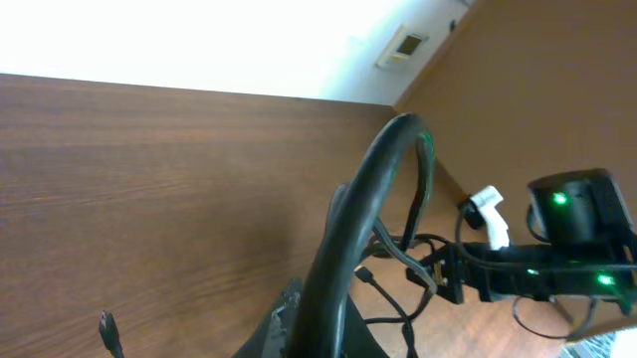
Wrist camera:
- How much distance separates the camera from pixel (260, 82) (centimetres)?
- About 73.5 cm
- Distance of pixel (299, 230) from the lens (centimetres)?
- About 55.3 cm
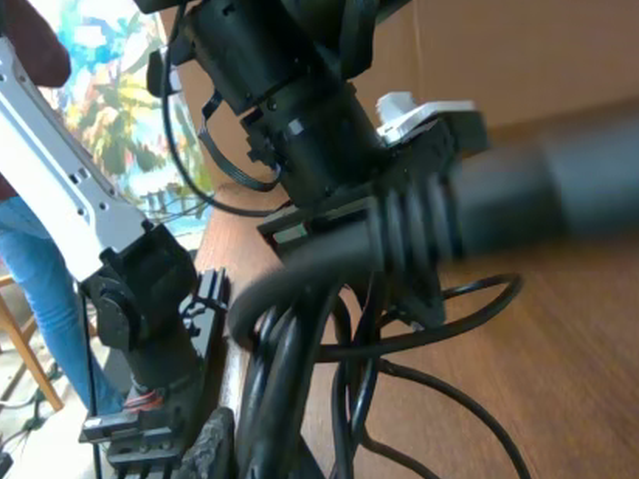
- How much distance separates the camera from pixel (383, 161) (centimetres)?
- About 25.0 cm
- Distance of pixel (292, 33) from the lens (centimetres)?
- About 22.5 cm
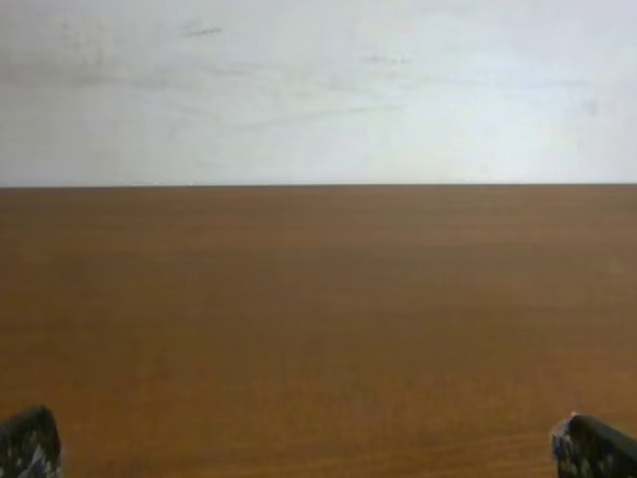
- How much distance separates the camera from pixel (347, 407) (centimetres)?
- About 32.3 cm
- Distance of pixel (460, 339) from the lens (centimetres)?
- About 38.6 cm
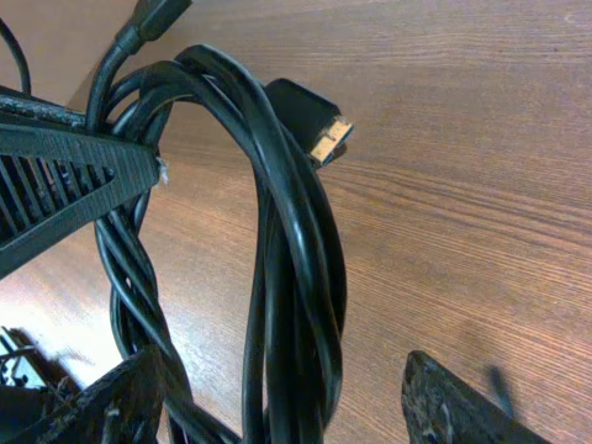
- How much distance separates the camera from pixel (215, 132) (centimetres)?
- About 55.3 cm
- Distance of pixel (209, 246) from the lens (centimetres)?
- About 45.7 cm
